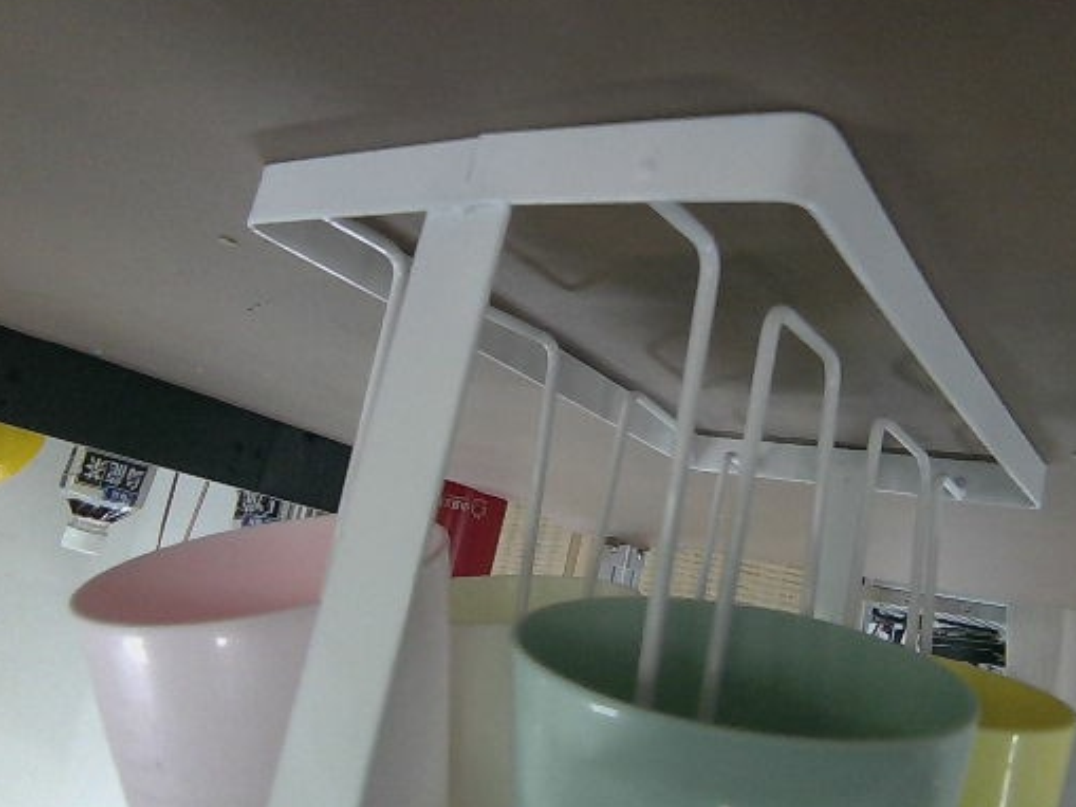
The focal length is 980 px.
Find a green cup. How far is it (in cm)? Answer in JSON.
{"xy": [829, 765], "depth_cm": 13.9}
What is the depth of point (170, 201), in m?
0.244
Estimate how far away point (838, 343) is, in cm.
23.4
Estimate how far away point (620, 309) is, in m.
0.248
